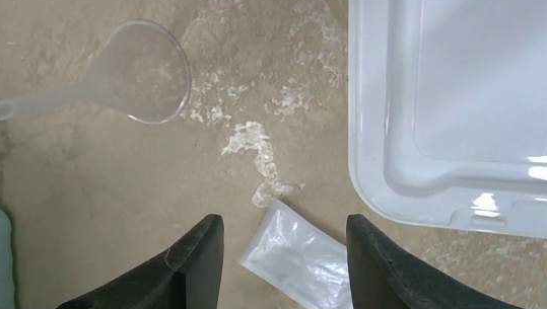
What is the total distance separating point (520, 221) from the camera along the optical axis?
0.689 ft

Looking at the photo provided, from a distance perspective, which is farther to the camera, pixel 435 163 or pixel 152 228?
pixel 152 228

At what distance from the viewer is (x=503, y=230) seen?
0.215 meters

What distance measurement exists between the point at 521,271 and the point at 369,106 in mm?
123

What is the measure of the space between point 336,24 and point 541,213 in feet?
0.449

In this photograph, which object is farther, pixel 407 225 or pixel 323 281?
pixel 323 281

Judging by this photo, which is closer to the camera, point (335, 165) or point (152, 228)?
point (335, 165)

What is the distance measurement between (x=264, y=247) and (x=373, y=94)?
125mm

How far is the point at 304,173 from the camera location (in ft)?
0.852

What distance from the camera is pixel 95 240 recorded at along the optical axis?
343 millimetres

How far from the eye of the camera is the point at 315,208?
0.264m

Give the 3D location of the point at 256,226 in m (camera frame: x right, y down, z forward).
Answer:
(-0.011, 0.047, 0.285)

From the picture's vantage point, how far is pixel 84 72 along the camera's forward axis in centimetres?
29.5

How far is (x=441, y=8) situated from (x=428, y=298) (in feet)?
0.511

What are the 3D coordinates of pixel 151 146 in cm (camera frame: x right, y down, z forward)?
(-8.0, -0.5, 29.4)

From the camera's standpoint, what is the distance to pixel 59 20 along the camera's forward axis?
289mm

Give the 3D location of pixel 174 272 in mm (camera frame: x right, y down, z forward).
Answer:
(-21, 25, 93)

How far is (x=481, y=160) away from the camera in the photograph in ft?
0.682

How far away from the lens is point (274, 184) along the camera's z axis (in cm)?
27.0

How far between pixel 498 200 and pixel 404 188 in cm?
4.5

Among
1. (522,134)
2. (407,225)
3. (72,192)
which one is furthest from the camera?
(72,192)

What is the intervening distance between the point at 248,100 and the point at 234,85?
0.038 feet

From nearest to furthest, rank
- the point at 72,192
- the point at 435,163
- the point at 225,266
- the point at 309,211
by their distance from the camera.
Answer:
1. the point at 435,163
2. the point at 309,211
3. the point at 225,266
4. the point at 72,192
